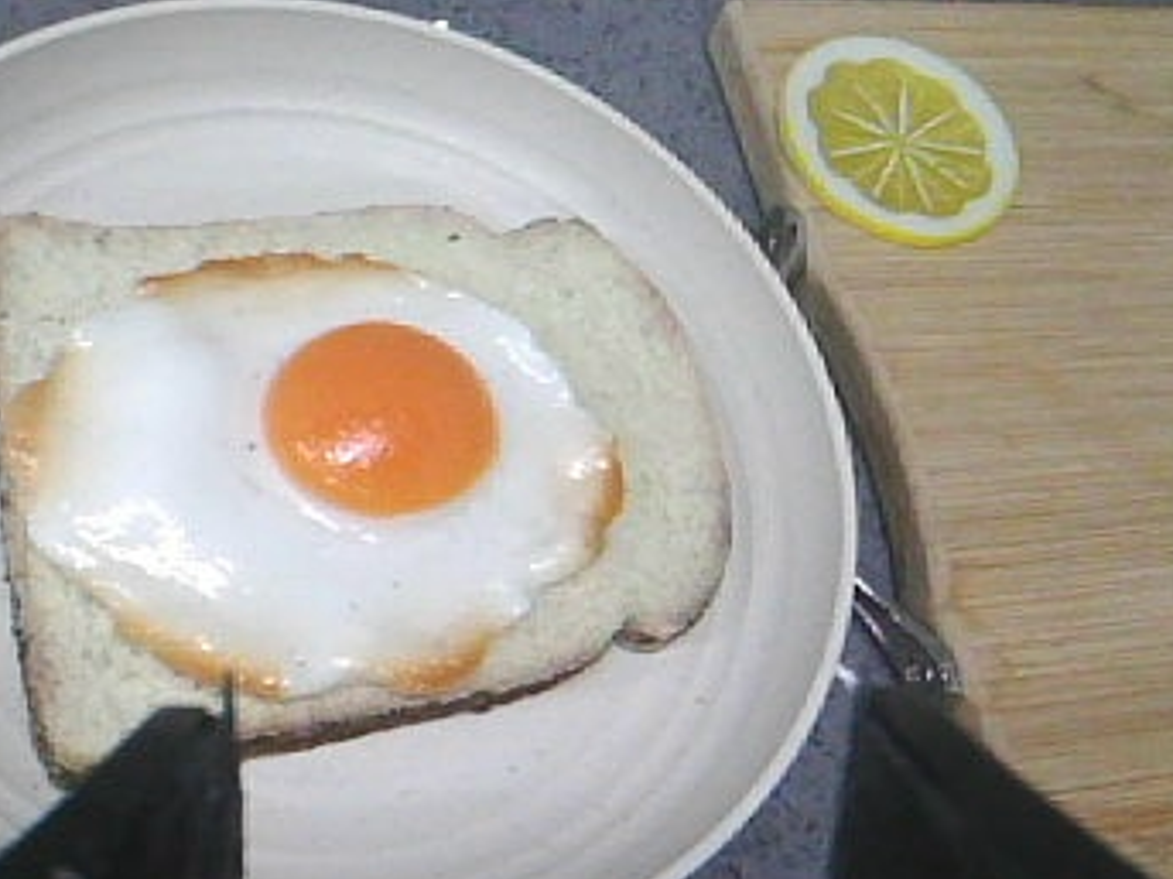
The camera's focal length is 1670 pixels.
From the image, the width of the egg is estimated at 89mm.
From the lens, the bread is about 303mm away.
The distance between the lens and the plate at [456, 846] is 287mm.
